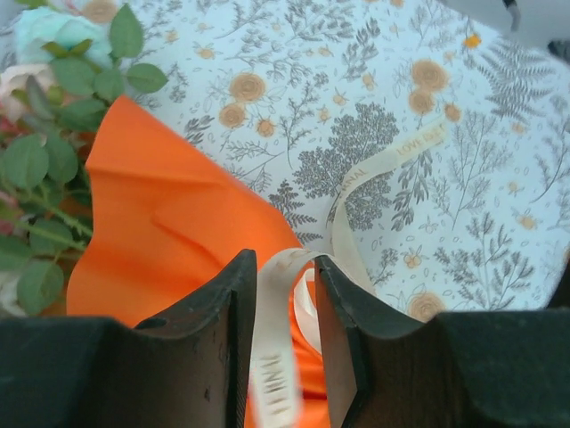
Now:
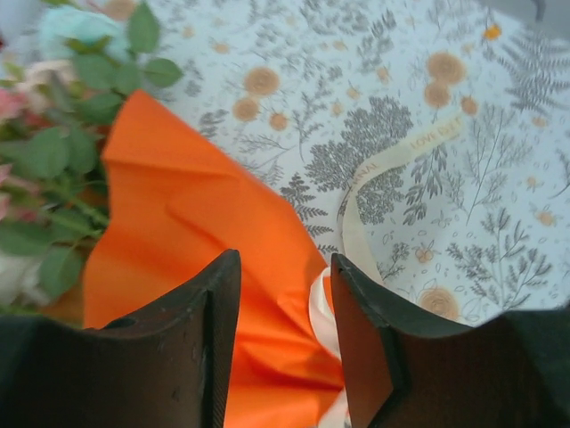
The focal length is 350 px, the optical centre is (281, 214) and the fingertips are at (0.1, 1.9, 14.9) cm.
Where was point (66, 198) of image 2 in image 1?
[46, 208]
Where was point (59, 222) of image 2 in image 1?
[40, 234]
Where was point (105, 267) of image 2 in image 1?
[90, 279]
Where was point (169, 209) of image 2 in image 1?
[155, 218]
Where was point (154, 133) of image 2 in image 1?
[139, 140]
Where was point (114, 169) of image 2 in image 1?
[96, 178]
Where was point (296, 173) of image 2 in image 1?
[284, 180]
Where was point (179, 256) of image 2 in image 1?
[167, 267]
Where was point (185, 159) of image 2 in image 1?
[172, 167]
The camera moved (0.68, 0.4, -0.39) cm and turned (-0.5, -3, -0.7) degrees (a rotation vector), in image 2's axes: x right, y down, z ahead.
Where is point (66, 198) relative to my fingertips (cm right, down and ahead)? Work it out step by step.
In image 1: (46, 208)
Lens distortion: small
Without the rotation = (46, 208) rotated by (0.5, 3, 0.7) degrees = (72, 203)
Parallax in x = 72 - 66 = 6 px, too small to triangulate
Estimated depth ~ 27.8 cm
Right of the camera ~ -17.3 cm
Down from the camera ~ -1.3 cm
From the fingertips = (right, down, depth) - fingertips = (-17.3, -1.3, 27.8) - (0.1, 1.9, 14.9) = (-17.4, -3.2, 12.9) cm
Between the fingers? no
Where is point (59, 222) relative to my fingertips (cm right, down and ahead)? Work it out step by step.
In image 1: (40, 234)
Lens distortion: small
Without the rotation = (40, 234) rotated by (0.5, 3, 0.7) degrees = (66, 228)
Parallax in x = 66 - 59 = 7 px, too small to triangulate
Estimated depth ~ 28.0 cm
Right of the camera ~ -18.0 cm
Down from the camera ~ 0.6 cm
From the fingertips = (right, down, depth) - fingertips = (-18.0, 0.6, 28.0) - (0.1, 1.9, 14.9) = (-18.1, -1.3, 13.1) cm
Between the fingers? no
